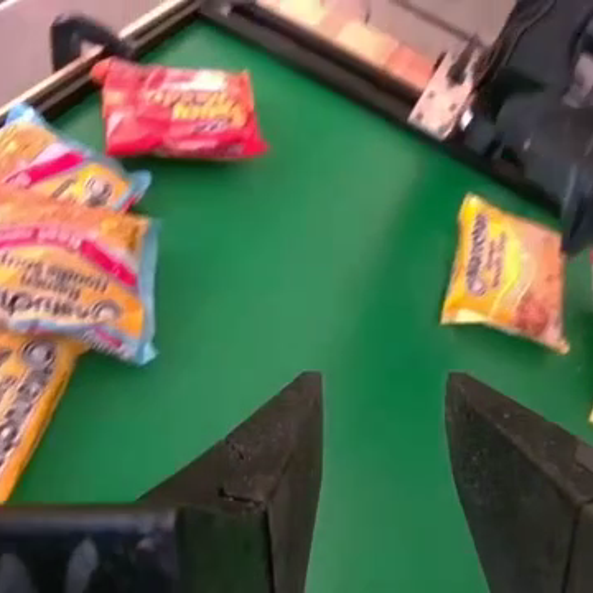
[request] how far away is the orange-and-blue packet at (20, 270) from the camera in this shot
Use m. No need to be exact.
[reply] 0.33 m
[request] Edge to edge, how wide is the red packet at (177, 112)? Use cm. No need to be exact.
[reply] 14 cm
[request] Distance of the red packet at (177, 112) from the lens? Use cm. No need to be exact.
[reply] 48 cm
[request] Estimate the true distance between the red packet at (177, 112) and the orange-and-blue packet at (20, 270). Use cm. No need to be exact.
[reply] 22 cm
